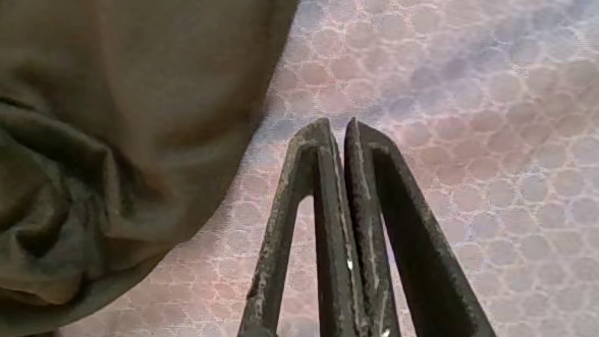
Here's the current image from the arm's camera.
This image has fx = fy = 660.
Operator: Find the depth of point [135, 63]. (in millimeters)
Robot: 168 millimeters
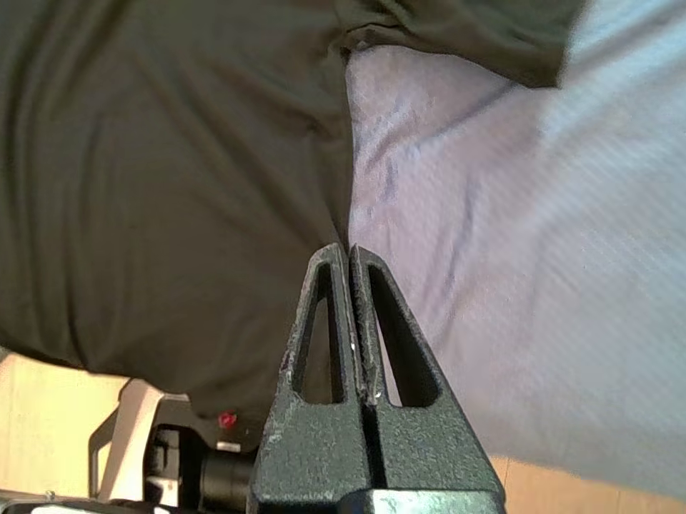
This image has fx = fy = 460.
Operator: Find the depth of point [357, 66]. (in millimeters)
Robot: 378 millimeters
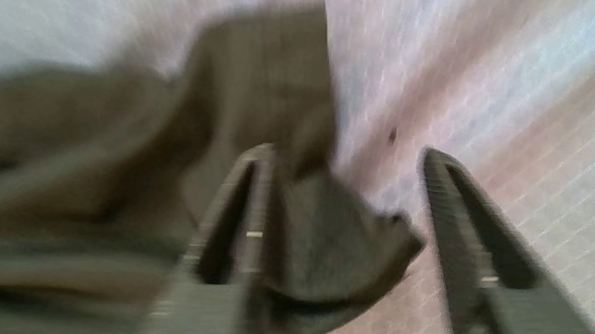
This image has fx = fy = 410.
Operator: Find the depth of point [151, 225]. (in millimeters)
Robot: 125 millimeters
